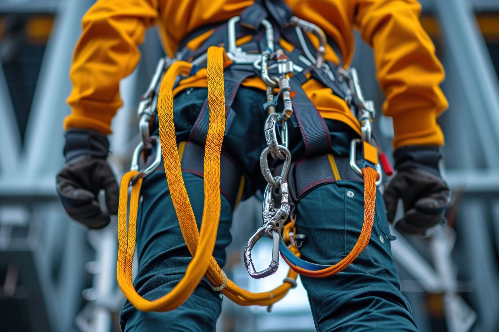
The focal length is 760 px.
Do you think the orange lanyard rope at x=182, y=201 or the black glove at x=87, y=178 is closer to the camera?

orange lanyard rope

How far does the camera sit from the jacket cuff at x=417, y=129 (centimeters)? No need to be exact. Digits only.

142

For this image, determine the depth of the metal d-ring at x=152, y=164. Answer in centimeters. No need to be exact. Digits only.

125

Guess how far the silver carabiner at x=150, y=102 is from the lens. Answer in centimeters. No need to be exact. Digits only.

136

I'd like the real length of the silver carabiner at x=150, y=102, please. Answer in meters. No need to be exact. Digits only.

0.16

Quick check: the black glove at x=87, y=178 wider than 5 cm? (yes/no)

Yes

